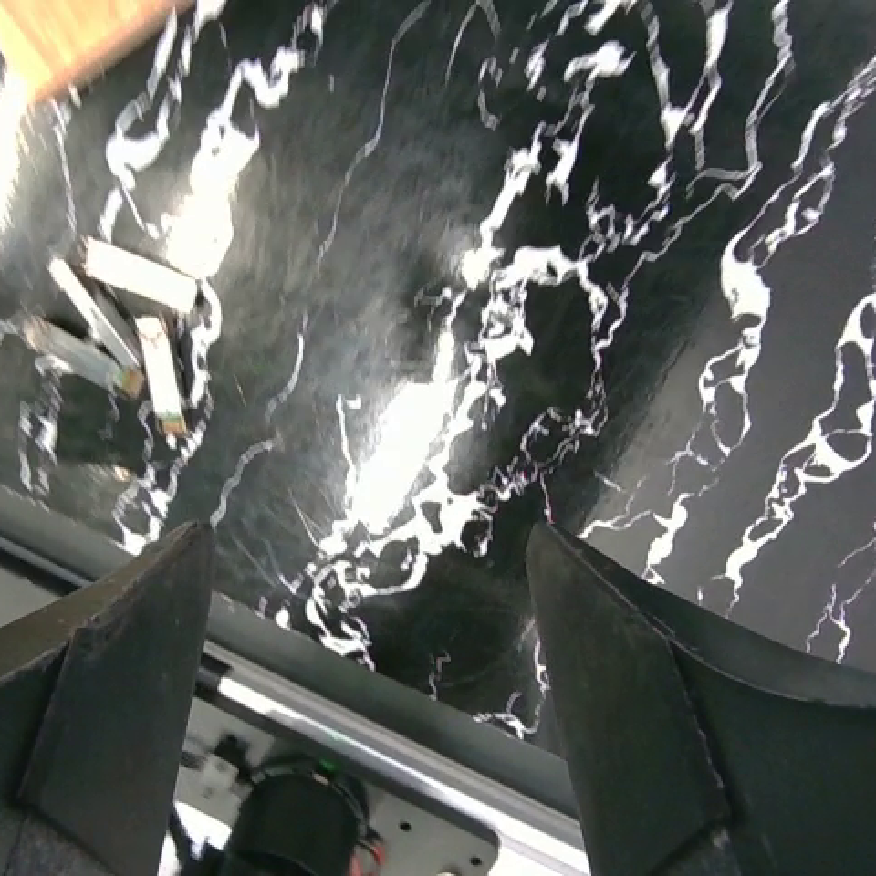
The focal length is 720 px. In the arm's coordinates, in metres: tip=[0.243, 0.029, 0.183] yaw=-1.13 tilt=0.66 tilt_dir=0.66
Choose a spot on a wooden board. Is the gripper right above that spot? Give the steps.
Wooden board: pixel (55, 44)
Spot straight below the gripper: (438, 402)
Offset right in the picture: about -0.157 m
Offset up in the picture: about 0.149 m
Picture right, in the arm's axes = (cos(yaw), sin(yaw)) = (cos(-1.13), sin(-1.13)) = (0.427, -0.904)
Picture up, in the arm's axes = (-sin(yaw), cos(yaw)) = (0.904, 0.427)
Move = offset right * picture right + offset up * picture up = -0.157 * (0.427, -0.904) + 0.149 * (0.904, 0.427) = (0.068, 0.206) m
Goal = tip + move = (0.243, 0.029) + (0.068, 0.206) = (0.311, 0.235) m
Distance to move = sqrt(0.068^2 + 0.206^2) = 0.217 m
Lined up (within 0.02 m)? 0.217 >= 0.02, so no
